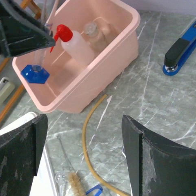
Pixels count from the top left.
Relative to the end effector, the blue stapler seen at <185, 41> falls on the right.
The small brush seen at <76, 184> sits 14 inches from the gripper's fingertips.
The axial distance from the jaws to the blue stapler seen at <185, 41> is 10 inches.
